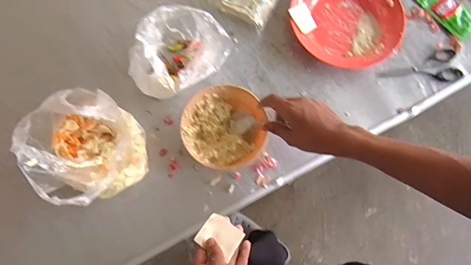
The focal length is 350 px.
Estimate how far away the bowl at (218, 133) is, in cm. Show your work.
Endpoints: (180, 132), (267, 132)
True size ≈ 15.3 cm
Size in pixels = 267 − 180 = 87 px
Distance from the camera = focal length × true size / size in pixels = 350 × 15.3 / 87 = 61.6 cm
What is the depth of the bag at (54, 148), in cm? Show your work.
Endpoints: (10, 148), (146, 148)
True size ≈ 20.8 cm
Size in pixels = 146 − 10 = 136 px
Distance from the camera = focal length × true size / size in pixels = 350 × 20.8 / 136 = 53.5 cm
